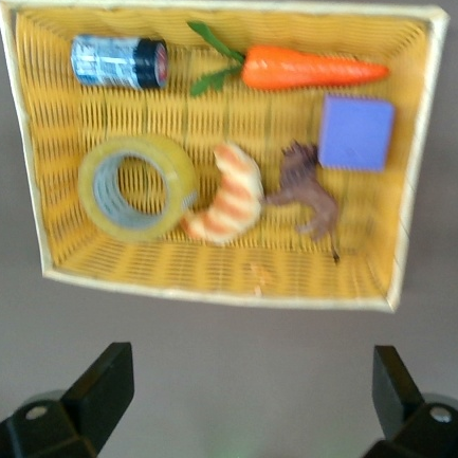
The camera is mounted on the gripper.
Would 'it's to the left of the purple block near (358, 125)' be a correct hint for locating the toy carrot in this photo?
[A] no
[B] yes
Answer: [B]
Which way should a virtual pan shift the view, right or left, so that the purple block near (358, 125) drifts toward the centre?
[A] right
[B] left
Answer: [A]
